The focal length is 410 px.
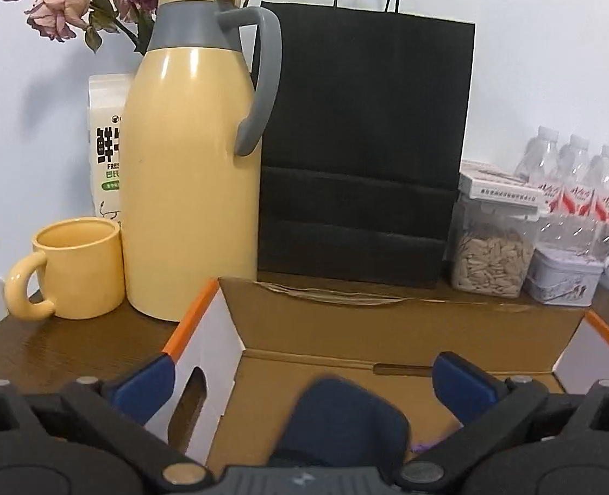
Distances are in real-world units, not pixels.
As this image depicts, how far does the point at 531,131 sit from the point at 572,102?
92mm

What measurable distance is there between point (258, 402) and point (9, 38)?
0.753 metres

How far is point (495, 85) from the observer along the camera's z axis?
507mm

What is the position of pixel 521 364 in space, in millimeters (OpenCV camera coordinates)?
(196, 104, 317)

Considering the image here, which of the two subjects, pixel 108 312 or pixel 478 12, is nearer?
pixel 108 312

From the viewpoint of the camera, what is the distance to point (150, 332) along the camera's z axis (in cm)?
34.5

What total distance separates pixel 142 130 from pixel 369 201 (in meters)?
0.265

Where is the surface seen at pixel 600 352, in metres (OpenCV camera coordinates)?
(0.245, 0.086, 0.262)

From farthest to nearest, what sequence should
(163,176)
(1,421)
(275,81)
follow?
1. (163,176)
2. (275,81)
3. (1,421)

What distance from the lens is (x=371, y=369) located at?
0.323 m

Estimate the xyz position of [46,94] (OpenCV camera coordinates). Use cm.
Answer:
(-44.1, -26.6, 55.8)

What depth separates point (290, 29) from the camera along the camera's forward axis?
0.419 meters

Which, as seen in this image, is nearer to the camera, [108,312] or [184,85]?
[184,85]

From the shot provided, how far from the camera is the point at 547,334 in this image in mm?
305

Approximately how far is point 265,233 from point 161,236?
0.168 metres

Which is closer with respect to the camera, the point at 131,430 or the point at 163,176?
the point at 131,430

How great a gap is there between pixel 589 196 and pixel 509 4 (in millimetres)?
309

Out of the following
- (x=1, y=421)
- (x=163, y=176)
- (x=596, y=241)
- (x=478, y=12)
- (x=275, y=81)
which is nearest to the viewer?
(x=1, y=421)

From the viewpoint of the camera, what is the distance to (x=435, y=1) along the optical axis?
0.474 meters

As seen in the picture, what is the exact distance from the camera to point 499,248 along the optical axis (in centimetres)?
45.4

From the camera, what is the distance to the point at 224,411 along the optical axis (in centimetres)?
26.4

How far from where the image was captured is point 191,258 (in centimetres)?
34.8

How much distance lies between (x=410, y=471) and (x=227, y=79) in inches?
12.82
